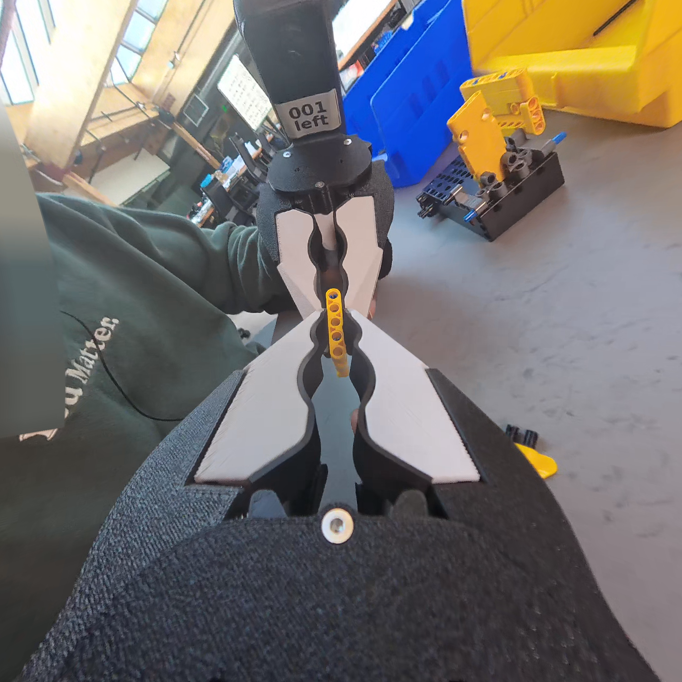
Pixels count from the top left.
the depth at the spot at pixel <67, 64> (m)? 3.635 m.
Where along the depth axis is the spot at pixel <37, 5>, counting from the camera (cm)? 363.9 cm.
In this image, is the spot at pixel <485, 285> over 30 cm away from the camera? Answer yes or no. No.
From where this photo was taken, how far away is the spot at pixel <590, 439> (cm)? 11.7 cm.
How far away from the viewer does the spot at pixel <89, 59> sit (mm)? 3626 mm.
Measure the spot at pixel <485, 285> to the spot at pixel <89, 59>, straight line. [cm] 591.9 cm.
